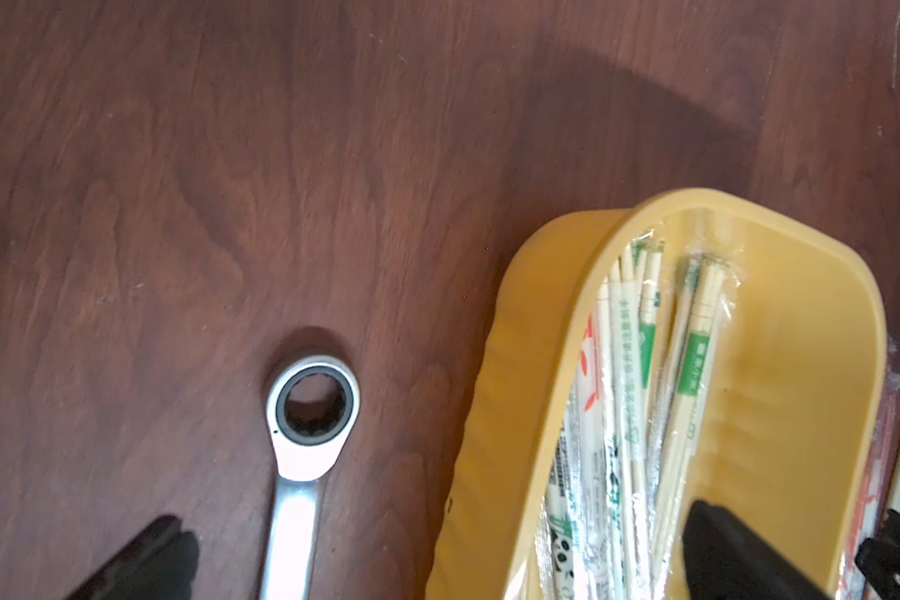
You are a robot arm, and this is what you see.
Prompt: For the silver wrench, what's the left/right correction for the gripper in inches? A rough figure will do. Count right as positive.
Response: -2

